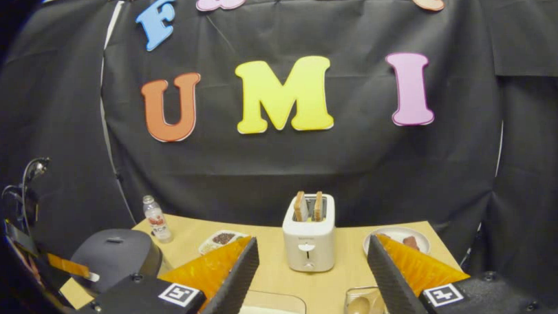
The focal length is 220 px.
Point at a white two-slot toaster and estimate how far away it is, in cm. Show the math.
Location: (309, 235)
Edge pixels: (283, 233), (333, 233)
Size in the image = 333 - 283 = 50 px
Actual size: about 11.6 cm
Depth = focal length * actual size / size in the image = 220 * 11.6 / 50 = 51.0 cm
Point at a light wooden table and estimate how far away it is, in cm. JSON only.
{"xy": [340, 287], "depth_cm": 45.4}
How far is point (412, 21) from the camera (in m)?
0.698
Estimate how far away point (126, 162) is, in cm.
83.3
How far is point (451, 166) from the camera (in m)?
0.786
